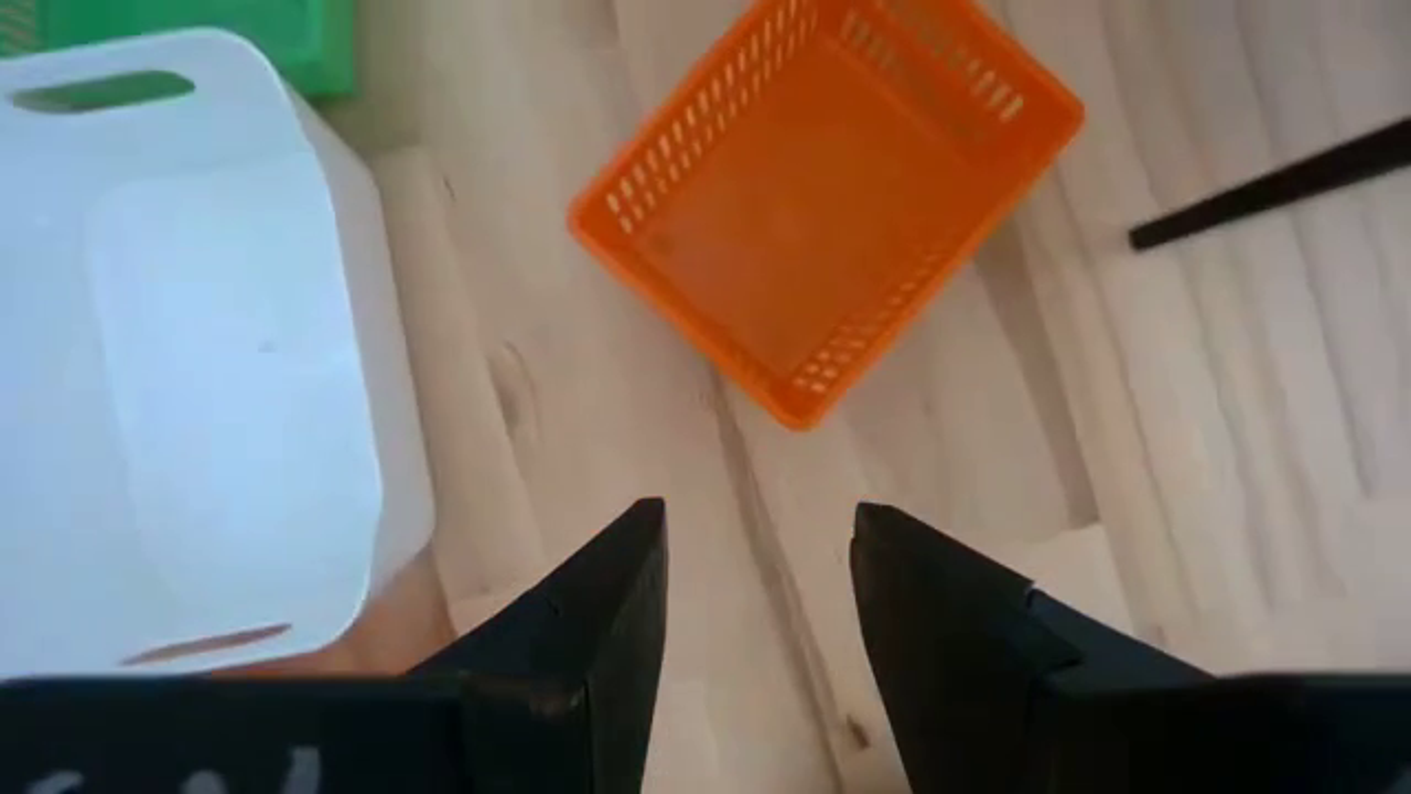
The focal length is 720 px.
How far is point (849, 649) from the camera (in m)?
0.302
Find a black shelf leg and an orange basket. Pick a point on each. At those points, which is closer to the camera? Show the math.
Black shelf leg: pixel (1279, 188), depth ≈ 23.1 cm
Orange basket: pixel (830, 199), depth ≈ 30.1 cm
Comparison: 23.1 < 30.1
Answer: black shelf leg
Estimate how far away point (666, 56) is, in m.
0.301
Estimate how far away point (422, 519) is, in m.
0.280
